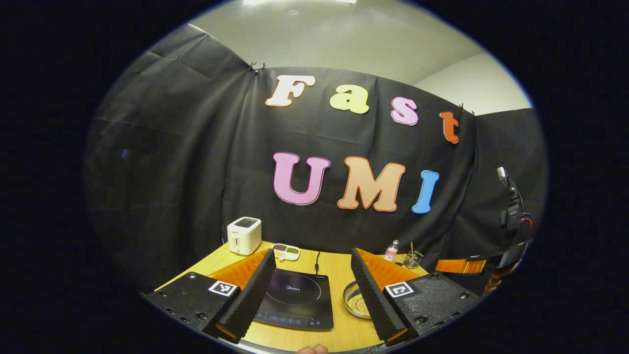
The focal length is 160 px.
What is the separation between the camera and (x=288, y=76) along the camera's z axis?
29.88 inches

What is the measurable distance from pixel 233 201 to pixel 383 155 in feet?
2.913

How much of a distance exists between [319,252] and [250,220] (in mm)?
436

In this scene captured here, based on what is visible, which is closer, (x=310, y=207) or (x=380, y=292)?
(x=380, y=292)

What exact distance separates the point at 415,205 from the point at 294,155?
765 mm

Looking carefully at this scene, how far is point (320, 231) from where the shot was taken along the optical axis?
820mm

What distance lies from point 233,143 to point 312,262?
853 mm

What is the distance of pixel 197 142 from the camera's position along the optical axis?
602 mm

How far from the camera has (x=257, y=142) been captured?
792 millimetres

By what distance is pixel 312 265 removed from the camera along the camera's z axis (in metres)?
0.674

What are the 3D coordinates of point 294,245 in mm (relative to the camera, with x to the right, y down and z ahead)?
(-124, 410, 832)

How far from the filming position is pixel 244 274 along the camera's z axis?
3.33 inches

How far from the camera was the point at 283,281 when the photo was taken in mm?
464

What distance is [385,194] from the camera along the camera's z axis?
30.93 inches

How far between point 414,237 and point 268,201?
3.018ft

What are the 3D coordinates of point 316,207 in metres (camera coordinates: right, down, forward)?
(0.005, 0.151, 0.808)

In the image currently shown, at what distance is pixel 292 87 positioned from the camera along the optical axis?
764mm

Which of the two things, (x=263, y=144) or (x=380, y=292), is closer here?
(x=380, y=292)

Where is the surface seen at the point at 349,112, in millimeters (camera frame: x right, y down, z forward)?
(184, -429, 766)

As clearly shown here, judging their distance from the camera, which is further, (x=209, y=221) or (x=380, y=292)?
(x=209, y=221)

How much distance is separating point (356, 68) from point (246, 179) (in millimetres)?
1456
